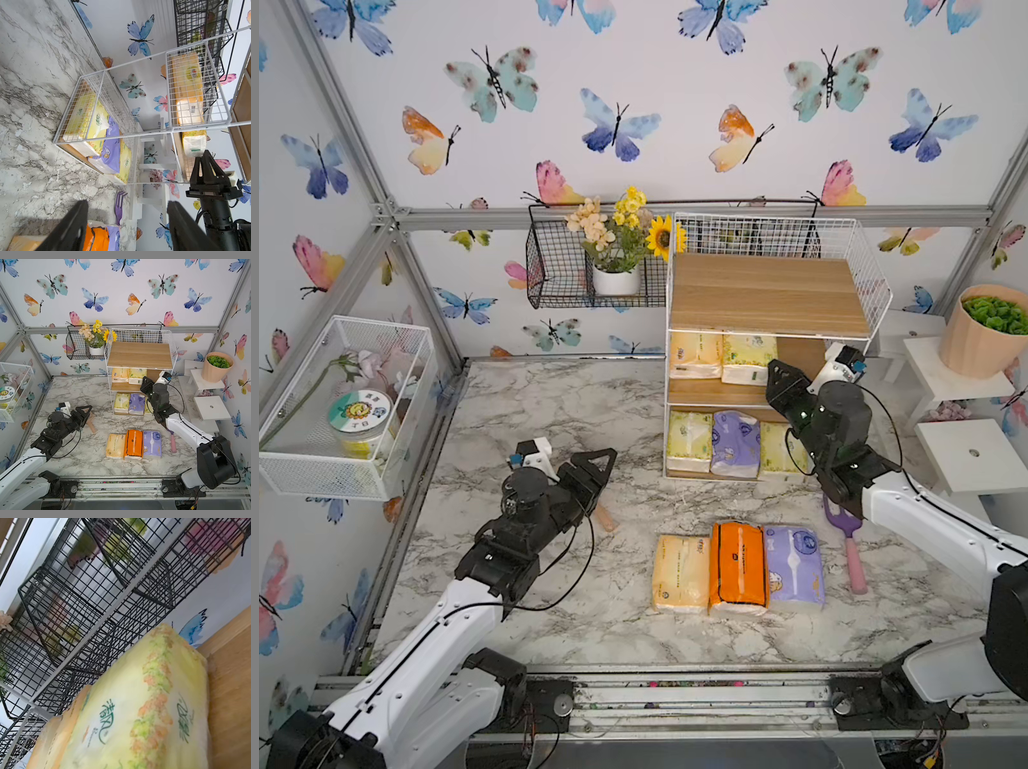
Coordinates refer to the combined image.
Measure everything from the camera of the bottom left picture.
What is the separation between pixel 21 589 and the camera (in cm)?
38.8

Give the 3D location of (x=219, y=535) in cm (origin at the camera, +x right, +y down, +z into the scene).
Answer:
(12.1, -12.7, 36.4)

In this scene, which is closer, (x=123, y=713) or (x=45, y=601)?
(x=123, y=713)

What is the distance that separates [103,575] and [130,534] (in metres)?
0.06

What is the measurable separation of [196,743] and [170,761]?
26 mm

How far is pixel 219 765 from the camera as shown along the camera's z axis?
13.0 centimetres

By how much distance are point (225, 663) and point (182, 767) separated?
0.270 ft

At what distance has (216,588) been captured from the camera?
41.3cm

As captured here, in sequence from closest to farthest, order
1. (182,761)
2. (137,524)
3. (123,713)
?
1. (182,761)
2. (123,713)
3. (137,524)

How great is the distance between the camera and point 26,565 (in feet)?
1.24

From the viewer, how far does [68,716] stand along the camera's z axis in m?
0.24

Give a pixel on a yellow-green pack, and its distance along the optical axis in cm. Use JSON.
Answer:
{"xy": [141, 732], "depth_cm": 11.4}

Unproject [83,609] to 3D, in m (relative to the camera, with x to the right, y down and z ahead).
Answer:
(-0.063, -0.045, 0.412)

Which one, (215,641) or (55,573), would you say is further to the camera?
(55,573)

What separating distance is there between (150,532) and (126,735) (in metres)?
0.30

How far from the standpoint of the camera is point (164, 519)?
35.1 centimetres

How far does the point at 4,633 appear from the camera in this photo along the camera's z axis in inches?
15.99

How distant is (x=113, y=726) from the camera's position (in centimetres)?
13.4
